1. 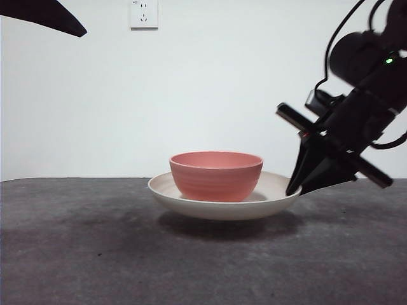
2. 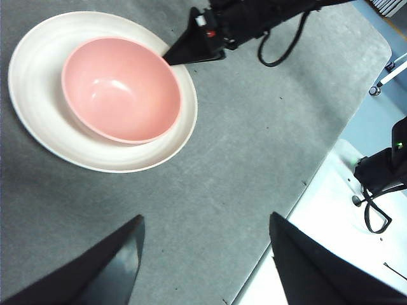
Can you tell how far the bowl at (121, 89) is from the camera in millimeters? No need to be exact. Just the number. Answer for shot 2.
377
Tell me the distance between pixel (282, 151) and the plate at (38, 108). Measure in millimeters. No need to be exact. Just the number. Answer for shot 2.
344
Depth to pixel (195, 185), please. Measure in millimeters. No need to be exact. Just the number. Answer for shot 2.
377
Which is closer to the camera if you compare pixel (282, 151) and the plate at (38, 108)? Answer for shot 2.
plate at (38, 108)
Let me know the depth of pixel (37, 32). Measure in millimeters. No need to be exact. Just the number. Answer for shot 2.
340
